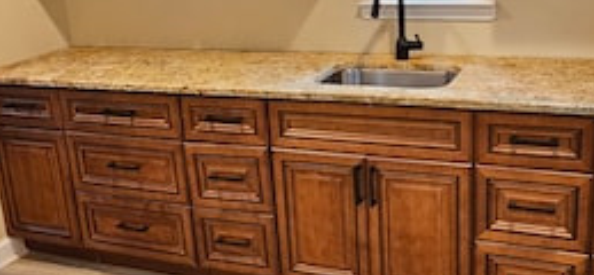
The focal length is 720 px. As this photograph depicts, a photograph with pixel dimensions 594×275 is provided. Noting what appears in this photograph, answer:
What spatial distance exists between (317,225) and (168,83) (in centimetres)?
76

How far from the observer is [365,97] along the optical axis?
2361 millimetres

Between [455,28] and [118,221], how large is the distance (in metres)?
1.57

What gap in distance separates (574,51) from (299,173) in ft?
3.67

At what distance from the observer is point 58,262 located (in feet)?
10.7

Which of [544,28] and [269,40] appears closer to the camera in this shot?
[544,28]

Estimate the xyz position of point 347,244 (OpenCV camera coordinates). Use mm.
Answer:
(184, 379, 2589)

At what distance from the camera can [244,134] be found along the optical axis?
8.61 ft

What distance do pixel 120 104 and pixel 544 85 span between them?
1.57 m

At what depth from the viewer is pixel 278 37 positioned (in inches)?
122

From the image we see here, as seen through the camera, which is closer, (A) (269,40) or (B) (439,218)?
(B) (439,218)

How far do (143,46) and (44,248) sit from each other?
3.32ft

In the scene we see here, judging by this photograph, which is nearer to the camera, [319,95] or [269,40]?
[319,95]

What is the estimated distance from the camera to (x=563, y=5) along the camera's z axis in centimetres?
258

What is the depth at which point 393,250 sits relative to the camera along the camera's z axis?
8.28 ft

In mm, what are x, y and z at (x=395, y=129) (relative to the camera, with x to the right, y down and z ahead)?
(330, -28, 2371)

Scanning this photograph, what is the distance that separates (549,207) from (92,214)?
183cm

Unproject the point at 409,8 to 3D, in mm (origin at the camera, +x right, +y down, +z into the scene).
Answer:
(448, -515, 2804)

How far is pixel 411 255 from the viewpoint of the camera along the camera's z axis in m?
2.50

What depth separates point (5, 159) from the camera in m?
3.14

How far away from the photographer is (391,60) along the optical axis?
9.29 feet
